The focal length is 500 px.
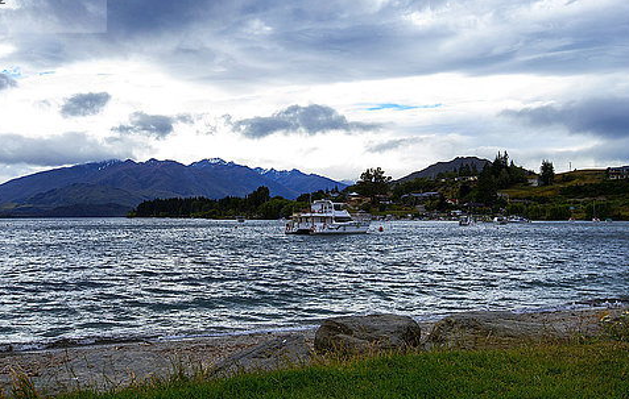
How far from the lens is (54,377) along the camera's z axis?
11289mm

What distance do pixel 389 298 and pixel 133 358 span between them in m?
16.7

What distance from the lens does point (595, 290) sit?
30.8 m

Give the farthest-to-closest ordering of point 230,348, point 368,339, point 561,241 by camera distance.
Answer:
1. point 561,241
2. point 230,348
3. point 368,339

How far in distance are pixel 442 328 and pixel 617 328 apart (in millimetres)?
4483

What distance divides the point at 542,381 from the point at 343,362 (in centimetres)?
360

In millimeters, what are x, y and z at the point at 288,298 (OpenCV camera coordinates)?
(-1500, 5578, 28175)

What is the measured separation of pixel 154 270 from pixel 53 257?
2071cm

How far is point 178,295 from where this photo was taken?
1145 inches

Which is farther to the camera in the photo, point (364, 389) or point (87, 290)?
point (87, 290)

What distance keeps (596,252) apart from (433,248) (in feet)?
64.6

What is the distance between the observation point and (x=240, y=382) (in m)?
8.63

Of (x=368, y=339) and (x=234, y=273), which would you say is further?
(x=234, y=273)

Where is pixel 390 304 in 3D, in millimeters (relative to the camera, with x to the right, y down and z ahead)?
(3923, 5440, 25904)

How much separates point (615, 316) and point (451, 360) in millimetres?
8479

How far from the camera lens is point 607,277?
121 ft

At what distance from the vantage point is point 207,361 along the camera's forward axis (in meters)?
13.3

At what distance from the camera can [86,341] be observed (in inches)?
704

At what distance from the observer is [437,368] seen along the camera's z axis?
923 cm

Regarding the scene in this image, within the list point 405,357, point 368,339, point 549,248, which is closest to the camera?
point 405,357

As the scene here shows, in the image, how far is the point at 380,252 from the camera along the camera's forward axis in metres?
65.0

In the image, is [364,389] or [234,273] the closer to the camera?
[364,389]

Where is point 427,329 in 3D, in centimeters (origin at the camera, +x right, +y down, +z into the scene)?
(406, 470, 1813)
